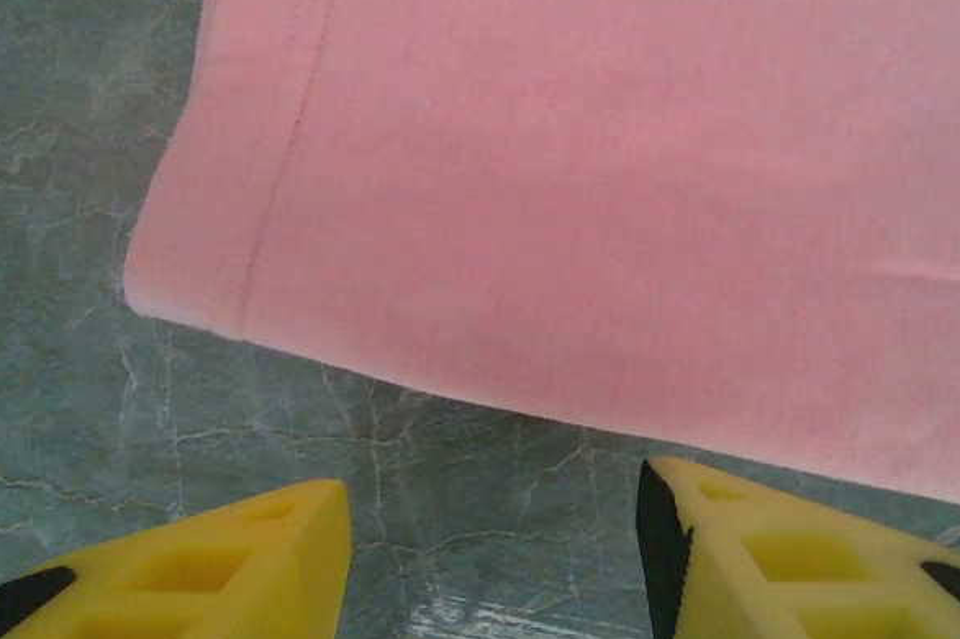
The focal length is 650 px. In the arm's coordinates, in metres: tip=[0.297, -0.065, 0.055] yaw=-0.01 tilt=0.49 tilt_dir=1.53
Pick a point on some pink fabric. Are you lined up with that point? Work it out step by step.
Pink fabric: at (624, 146)
Spot straight below the gripper: (490, 426)
Error right in the picture: about 0.030 m
Error up in the picture: about 0.059 m
Picture right, in the arm's axes = (cos(yaw), sin(yaw)) = (cos(-0.01), sin(-0.01)) = (1.000, -0.010)
Picture up, in the arm's axes = (-sin(yaw), cos(yaw)) = (0.010, 1.000)
Move = error right * picture right + error up * picture up = 0.030 * (1.000, -0.010) + 0.059 * (0.010, 1.000) = (0.031, 0.059) m
Target = tip + move = (0.297, -0.065) + (0.031, 0.059) = (0.328, -0.006) m
Length of the move = sqrt(0.031^2 + 0.059^2) = 0.067 m
Lined up (within 0.02 m)? 0.067 >= 0.02, so no
